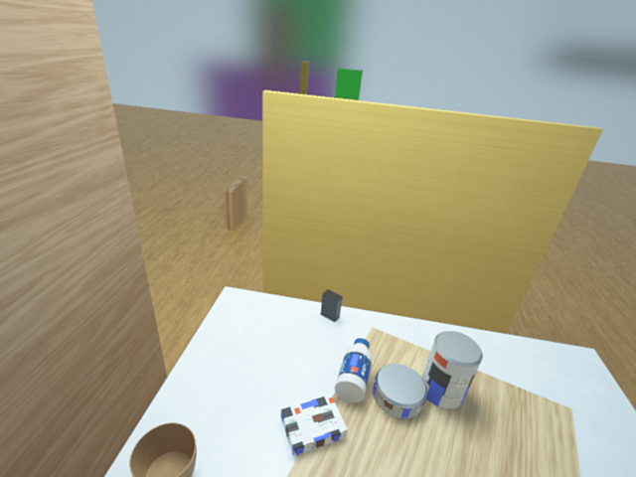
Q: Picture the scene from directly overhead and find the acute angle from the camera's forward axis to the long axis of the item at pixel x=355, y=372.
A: 14 deg.
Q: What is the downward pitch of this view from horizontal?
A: 30 deg.
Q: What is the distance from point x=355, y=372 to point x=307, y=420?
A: 4 inches.
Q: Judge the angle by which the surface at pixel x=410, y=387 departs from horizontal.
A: 0 deg.
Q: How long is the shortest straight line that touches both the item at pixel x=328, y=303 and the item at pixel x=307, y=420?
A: 7 inches.
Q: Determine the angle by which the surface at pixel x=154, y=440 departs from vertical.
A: 8 deg.
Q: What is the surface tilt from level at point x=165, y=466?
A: 0 deg.
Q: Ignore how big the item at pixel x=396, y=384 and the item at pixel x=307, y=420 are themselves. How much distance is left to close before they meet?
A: 3 inches.
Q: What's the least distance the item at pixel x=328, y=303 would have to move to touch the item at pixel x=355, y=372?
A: 3 inches.
